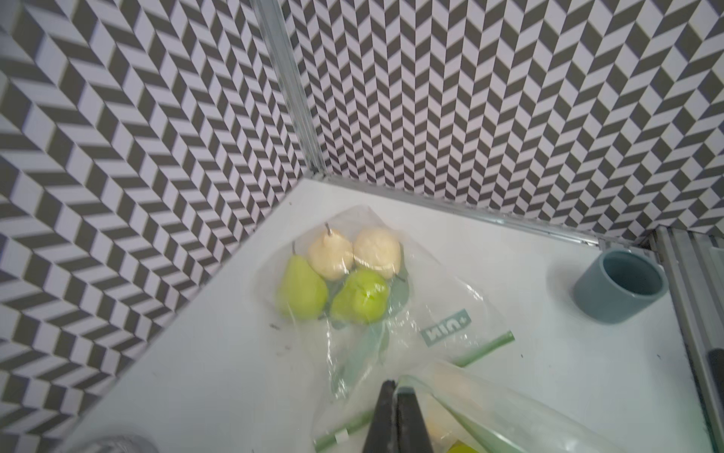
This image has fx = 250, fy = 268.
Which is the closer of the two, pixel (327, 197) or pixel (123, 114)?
Pixel (123, 114).
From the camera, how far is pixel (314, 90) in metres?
0.504 m.
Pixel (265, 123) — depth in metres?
0.482 m.
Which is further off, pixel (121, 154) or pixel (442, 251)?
Pixel (442, 251).
